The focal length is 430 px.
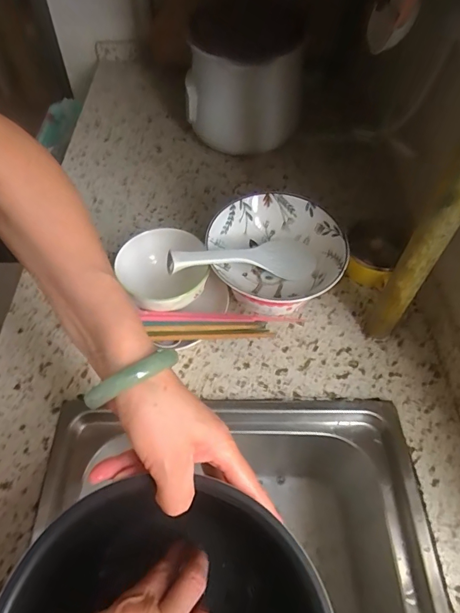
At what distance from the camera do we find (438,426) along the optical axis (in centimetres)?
52.0

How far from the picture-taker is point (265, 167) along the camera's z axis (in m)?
0.810

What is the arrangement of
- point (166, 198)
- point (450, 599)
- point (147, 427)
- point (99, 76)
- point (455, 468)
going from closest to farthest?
point (147, 427) → point (450, 599) → point (455, 468) → point (166, 198) → point (99, 76)

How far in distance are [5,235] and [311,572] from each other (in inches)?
12.13

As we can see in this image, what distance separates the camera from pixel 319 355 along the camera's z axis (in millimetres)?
569

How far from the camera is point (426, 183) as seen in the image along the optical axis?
0.627m

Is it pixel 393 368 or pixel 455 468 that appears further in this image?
pixel 393 368

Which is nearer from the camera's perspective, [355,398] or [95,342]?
[95,342]

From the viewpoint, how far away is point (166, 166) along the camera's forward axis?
0.805 meters

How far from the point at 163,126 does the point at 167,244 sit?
395 millimetres

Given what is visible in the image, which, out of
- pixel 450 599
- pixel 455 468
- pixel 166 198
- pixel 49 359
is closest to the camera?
pixel 450 599

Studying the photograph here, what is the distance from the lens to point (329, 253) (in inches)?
21.61

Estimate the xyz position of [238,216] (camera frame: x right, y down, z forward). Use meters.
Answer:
(0.011, -0.124, 0.582)

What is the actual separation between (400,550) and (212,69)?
697mm

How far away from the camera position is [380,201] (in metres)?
0.743

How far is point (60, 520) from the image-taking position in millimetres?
284

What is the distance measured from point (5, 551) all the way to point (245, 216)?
468mm

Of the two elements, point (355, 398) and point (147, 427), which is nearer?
point (147, 427)

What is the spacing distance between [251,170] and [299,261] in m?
0.308

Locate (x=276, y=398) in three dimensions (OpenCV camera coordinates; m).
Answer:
(0.056, 0.110, 0.534)

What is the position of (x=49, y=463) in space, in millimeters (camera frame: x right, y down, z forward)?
(-201, 173, 480)

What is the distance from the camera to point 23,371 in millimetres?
546

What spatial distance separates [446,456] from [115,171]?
68.8 cm
